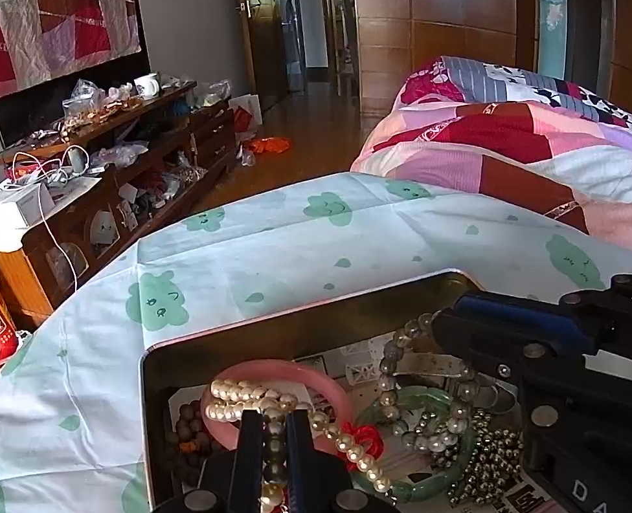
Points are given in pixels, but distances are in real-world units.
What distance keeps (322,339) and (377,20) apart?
2.976 metres

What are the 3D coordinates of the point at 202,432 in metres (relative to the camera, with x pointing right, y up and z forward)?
(-0.053, -0.082, 0.168)

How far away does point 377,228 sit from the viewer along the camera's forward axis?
0.351 metres

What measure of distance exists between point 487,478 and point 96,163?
1387 mm

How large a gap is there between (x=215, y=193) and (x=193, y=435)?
1791 mm

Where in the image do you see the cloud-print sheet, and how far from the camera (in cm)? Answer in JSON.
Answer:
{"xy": [265, 255], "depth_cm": 32.2}

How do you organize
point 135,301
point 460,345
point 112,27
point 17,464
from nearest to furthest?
point 460,345 → point 17,464 → point 135,301 → point 112,27

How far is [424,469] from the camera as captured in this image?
17.2cm

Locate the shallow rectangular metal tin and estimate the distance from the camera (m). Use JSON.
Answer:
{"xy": [298, 319], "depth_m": 0.215}

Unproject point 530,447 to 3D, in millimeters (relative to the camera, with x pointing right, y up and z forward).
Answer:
(53, -42, 77)

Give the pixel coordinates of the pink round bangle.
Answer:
[333,391]

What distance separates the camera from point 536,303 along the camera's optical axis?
0.125 m

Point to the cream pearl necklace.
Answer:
(258, 401)

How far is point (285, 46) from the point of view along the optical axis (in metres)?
3.654

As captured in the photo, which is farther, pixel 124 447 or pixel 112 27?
pixel 112 27

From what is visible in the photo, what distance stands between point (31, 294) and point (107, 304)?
0.978 metres

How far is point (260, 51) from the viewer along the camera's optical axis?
9.851 feet

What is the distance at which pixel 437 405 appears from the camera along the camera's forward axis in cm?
18.2

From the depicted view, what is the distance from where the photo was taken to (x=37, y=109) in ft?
3.667

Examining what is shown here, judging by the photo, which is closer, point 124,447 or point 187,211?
point 124,447

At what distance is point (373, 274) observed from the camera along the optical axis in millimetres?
306
